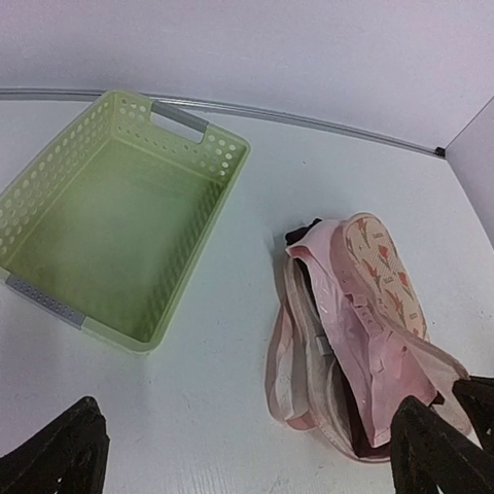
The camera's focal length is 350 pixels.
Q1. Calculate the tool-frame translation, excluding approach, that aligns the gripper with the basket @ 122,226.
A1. 0.155 m left, 0.070 m down

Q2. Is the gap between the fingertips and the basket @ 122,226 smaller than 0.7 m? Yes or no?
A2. Yes

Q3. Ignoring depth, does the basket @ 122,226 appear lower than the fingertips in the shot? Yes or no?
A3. No

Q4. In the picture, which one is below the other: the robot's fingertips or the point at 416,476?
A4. The point at 416,476

